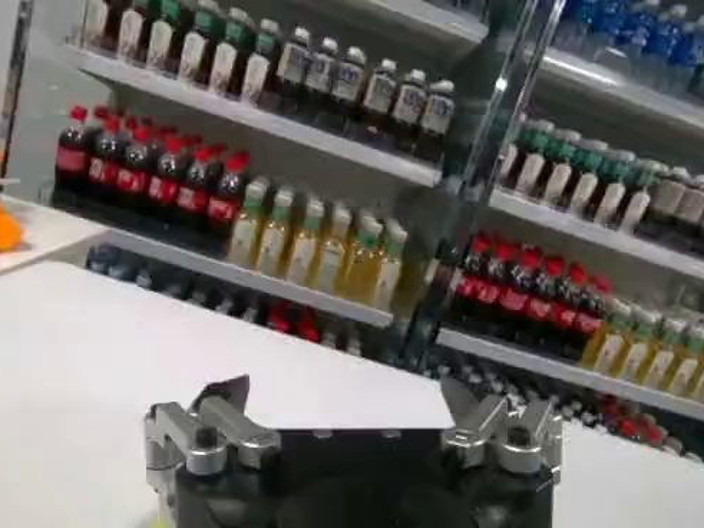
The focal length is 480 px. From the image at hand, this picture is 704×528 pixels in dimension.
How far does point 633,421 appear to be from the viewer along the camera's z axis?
1.37 metres

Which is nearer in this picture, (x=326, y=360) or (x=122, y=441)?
(x=122, y=441)

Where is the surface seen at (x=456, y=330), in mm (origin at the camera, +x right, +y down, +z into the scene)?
(254, 164, 1181)

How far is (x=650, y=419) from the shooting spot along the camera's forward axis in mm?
1492

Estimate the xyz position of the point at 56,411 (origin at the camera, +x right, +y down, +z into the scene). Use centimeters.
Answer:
(-22.1, 11.0, 33.6)

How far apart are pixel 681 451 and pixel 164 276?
153.5 centimetres

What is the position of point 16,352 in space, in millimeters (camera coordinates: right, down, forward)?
(-290, 76, 385)

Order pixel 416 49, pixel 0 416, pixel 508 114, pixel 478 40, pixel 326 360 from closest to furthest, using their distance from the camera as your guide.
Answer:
pixel 0 416 → pixel 326 360 → pixel 508 114 → pixel 478 40 → pixel 416 49

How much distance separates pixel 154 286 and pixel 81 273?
61.9cm

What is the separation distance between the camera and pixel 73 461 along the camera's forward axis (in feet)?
0.98

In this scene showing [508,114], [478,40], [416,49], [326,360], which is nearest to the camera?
[326,360]

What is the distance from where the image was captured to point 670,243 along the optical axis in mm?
1261

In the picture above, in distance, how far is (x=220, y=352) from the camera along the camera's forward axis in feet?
1.71

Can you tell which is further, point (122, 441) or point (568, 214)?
point (568, 214)

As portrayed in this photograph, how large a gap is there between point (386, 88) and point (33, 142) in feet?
3.24

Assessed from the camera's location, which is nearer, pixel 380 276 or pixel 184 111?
pixel 380 276

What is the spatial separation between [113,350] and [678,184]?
1.33 meters

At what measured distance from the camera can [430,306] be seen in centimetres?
106.9

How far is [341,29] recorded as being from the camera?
1255 mm

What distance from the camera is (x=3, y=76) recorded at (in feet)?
5.09

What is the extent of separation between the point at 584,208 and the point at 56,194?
1.27 m

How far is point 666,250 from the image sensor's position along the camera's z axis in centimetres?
121.9

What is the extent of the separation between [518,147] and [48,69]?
128.3cm
